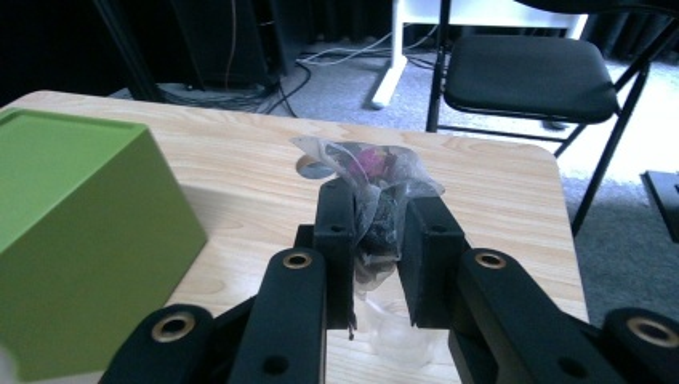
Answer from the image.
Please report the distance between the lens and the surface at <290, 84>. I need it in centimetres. 182.8cm, roughly.
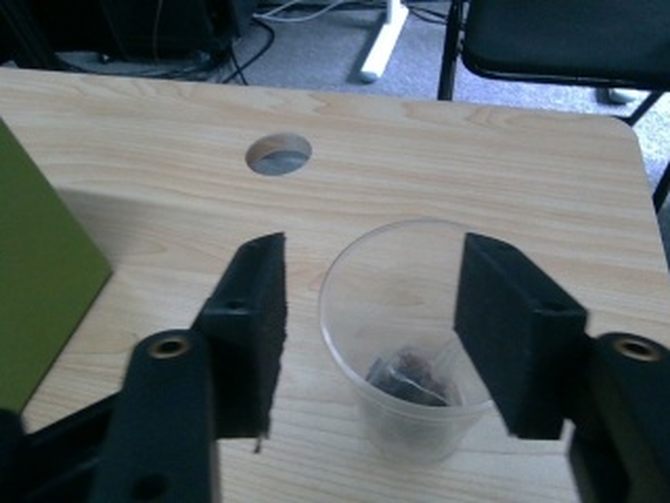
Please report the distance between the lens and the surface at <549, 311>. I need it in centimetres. 7.1cm, roughly.
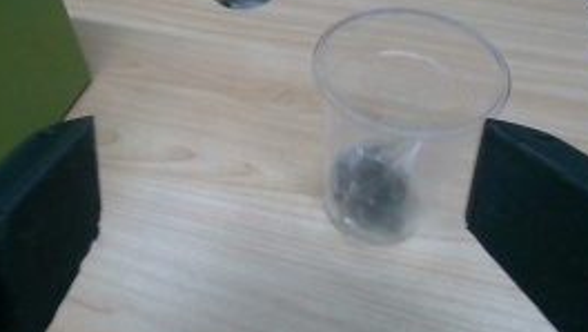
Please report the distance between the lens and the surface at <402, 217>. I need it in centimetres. 22.0cm, roughly.
